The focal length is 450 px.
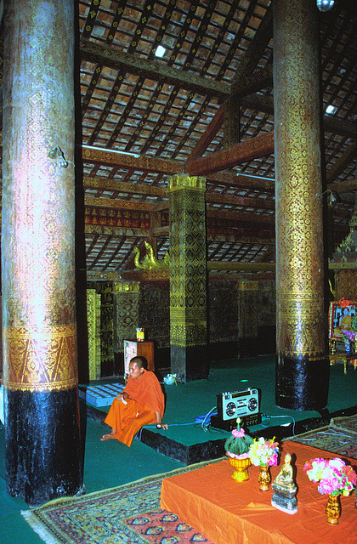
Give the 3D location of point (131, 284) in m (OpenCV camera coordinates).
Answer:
(-1.04, 0.27, 9.91)

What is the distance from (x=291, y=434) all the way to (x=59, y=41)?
483 centimetres

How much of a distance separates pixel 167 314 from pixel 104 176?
3.60m

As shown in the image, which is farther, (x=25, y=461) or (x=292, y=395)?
(x=292, y=395)

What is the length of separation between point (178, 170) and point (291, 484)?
738 centimetres

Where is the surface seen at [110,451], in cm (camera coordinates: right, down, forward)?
(-74, 197, 494)

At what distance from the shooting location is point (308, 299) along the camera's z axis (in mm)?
5938

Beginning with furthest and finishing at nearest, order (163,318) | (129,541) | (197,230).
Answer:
(163,318)
(197,230)
(129,541)

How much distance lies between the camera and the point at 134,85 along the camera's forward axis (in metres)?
8.11

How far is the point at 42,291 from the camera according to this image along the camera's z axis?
3688 mm

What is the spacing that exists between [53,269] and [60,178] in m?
0.78

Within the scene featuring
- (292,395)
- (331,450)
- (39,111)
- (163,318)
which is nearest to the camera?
(39,111)

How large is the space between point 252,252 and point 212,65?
9.36 meters

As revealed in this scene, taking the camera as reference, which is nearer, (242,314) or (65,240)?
(65,240)

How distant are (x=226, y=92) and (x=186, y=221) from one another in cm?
254

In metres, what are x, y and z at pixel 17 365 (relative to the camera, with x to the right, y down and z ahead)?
(-1.32, 0.76, 3.68)

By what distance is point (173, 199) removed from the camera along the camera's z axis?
8.73m

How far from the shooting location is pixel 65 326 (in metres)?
3.78

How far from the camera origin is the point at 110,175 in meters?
10.6

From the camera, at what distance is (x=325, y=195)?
9.16m

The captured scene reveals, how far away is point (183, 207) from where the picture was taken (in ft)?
27.8

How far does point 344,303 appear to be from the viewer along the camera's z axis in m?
10.0

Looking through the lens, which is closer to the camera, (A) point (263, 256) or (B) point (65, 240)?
(B) point (65, 240)
